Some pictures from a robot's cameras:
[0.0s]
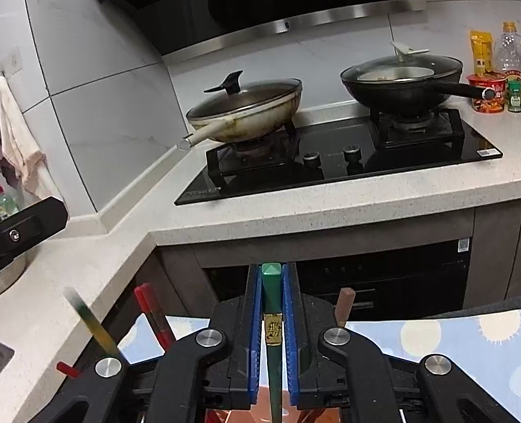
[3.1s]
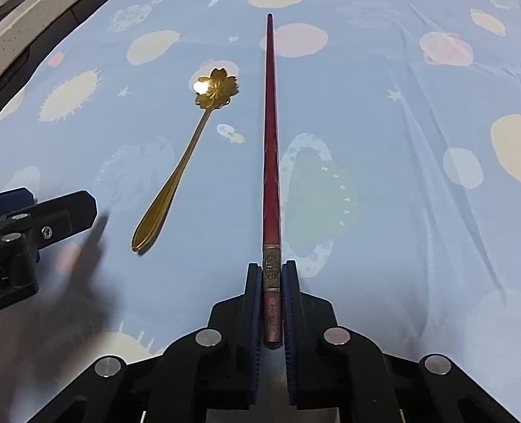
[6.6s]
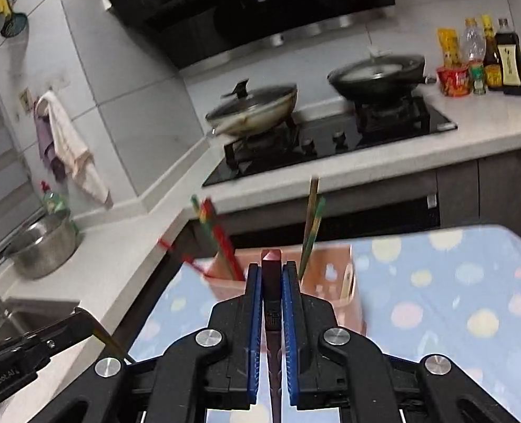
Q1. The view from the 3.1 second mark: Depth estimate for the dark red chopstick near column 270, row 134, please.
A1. The camera is 161 millimeters from the dark red chopstick near column 270, row 134.

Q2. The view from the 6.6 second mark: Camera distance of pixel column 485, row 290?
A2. Looks like 382 millimeters.

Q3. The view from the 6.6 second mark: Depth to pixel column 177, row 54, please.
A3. Around 1139 millimeters.

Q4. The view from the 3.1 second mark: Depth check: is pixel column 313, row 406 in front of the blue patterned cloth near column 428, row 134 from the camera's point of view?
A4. Yes

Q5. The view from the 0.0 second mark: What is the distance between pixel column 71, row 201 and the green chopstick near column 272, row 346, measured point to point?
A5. ~769 millimeters

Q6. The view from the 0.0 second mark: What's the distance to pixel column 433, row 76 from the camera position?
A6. Its depth is about 580 millimeters.

